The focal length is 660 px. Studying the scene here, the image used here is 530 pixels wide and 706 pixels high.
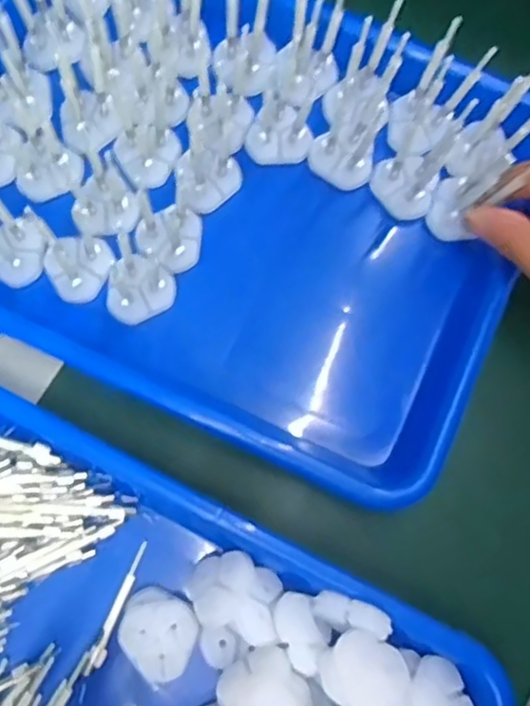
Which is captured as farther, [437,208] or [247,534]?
[437,208]

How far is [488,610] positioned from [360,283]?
19.3cm

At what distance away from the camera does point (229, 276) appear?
388 millimetres

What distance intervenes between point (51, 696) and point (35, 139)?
294mm

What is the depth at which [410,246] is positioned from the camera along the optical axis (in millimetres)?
388

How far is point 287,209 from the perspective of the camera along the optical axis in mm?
390

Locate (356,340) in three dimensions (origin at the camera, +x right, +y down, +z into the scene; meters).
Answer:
(0.053, -0.008, 0.392)

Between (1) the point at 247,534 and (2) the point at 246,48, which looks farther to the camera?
(2) the point at 246,48

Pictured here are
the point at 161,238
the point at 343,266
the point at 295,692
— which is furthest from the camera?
the point at 343,266

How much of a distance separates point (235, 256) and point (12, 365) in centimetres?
14.2

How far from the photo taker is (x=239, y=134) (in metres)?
0.379

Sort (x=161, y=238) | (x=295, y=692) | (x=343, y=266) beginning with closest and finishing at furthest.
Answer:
1. (x=295, y=692)
2. (x=161, y=238)
3. (x=343, y=266)

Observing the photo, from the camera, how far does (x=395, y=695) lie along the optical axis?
0.307 meters

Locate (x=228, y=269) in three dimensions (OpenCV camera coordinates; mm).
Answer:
(-22, -49, 388)

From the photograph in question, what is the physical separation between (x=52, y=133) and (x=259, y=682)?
0.305 meters

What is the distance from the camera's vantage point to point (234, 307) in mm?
389

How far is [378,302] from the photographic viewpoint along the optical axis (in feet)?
1.286

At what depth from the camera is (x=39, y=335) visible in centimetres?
33.8

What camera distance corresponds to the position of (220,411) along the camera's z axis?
0.353 meters

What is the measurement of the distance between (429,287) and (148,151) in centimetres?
17.7

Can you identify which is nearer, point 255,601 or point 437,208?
point 255,601

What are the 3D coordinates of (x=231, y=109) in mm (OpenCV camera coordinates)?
(-20, -139, 376)

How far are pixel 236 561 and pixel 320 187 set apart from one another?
0.215 metres
